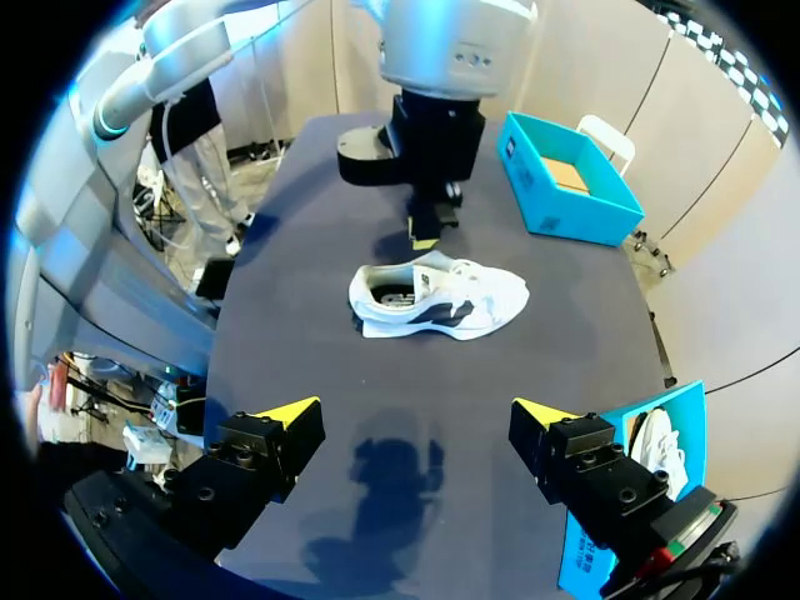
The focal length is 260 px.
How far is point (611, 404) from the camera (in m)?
0.389
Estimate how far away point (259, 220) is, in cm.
51.4
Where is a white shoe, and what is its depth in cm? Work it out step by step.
Location: (459, 299)
Edge pixels: (437, 330), (439, 251)
Span in pixels = sqrt((439 - 437)**2 + (330 - 251)**2) = 79 px
Physical span ~ 11.9 cm
Distance = focal length * physical span / span in pixels = 260 * 11.9 / 79 = 39.2 cm
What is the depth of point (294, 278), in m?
0.457
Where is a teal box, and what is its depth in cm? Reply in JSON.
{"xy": [601, 215], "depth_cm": 46.2}
